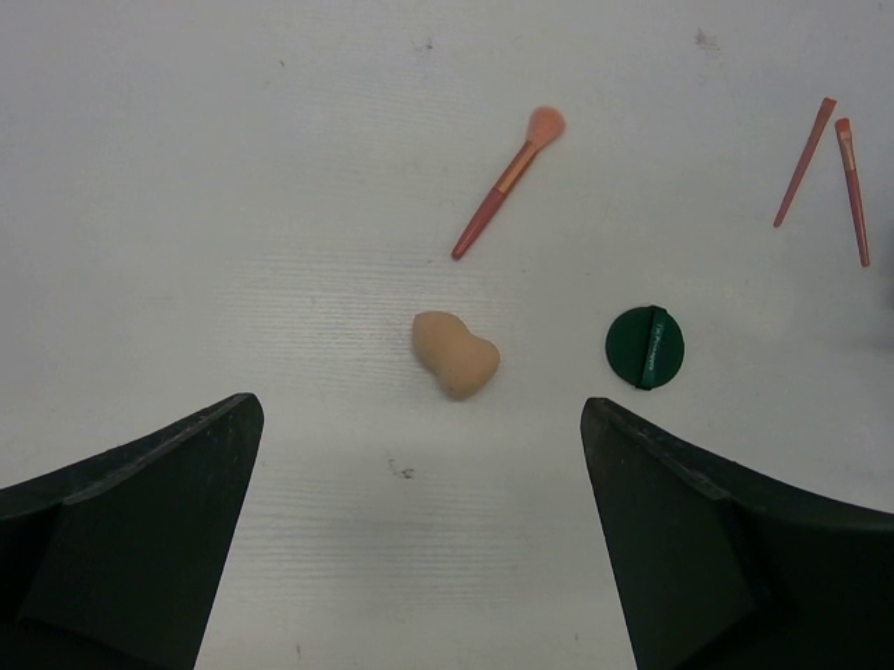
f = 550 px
Query: Could you check whether the dark-green disc near (644, 346) is right or left of the gripper in this image?
Result: Right
Query: In which horizontal direction in the image must the pink powder brush near (506, 184) be moved to line up with the gripper?
Result: Left
Query: To keep away from the beige sponge near (456, 353), should the gripper head left or head right?
Result: Left
Query: In the wrist camera image, which vertical direction is the pink powder brush near (506, 184) from the dark-green disc near (644, 346)? Reply with down or up.
Result: Up
Query: Determine whether the pink powder brush near (506, 184) is down or up from the beige sponge near (456, 353) in the image.
Result: Up
